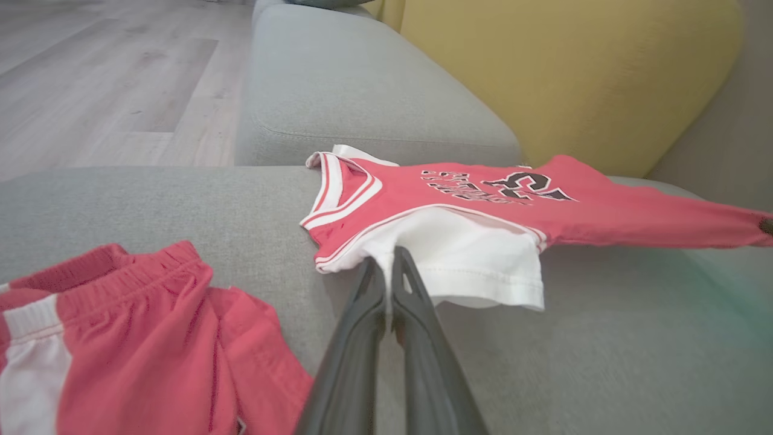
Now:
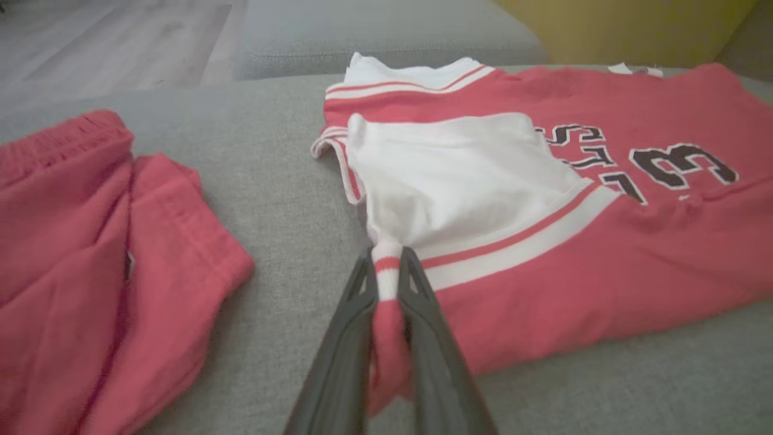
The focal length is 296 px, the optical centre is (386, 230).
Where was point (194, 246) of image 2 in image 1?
[292, 403]
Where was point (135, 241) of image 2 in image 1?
[242, 404]
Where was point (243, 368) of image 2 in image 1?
out of view
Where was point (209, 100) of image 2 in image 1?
[249, 200]
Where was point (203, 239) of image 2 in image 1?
[296, 391]
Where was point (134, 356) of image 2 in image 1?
out of view
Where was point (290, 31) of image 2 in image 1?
[304, 111]
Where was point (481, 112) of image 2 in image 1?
hidden
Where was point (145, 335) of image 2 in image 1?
out of view
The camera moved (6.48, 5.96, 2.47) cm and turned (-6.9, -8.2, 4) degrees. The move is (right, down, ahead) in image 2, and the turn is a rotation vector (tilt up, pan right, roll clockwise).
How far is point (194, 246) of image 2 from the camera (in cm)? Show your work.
In image 1: (292, 403)
Lens distortion: small
Without the rotation = (292, 403) rotated by (6.9, 8.2, -4) degrees = (351, 358)
Parallax in x = 351 - 194 = 157 px
Pixels from centre = 351 - 386 = -35 px
Depth = (focal length * move right - pixels from centre * move ahead) / parallax = (296 * 6.48 - (-35) * 2.47) / 157 = (1918.08 - (-86.45)) / 157 = 2004.53 / 157 = 12.8 cm
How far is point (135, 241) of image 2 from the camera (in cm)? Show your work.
In image 1: (242, 404)
Lens distortion: small
Without the rotation = (242, 404) rotated by (6.9, 8.2, -4) degrees = (308, 359)
Parallax in x = 308 - 135 = 173 px
Pixels from centre = 308 - 386 = -78 px
Depth = (focal length * move right - pixels from centre * move ahead) / parallax = (296 * 6.48 - (-78) * 2.47) / 173 = (1918.08 - (-192.66)) / 173 = 2110.74 / 173 = 12.2 cm
